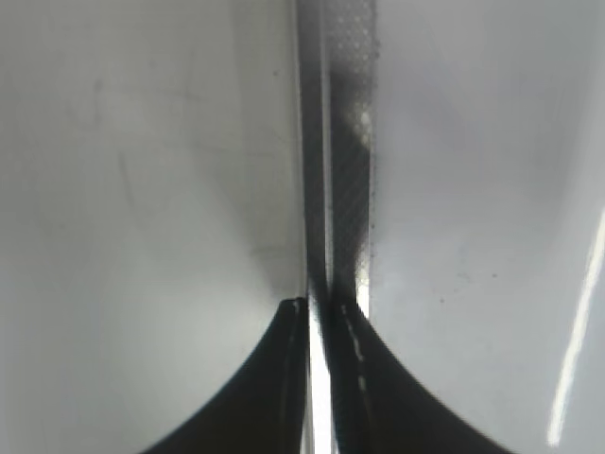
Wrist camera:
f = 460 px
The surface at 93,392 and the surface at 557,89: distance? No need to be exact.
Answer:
Roughly 0.15 metres
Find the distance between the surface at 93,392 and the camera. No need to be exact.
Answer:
Roughly 0.14 metres
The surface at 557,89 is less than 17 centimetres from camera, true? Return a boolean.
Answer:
True
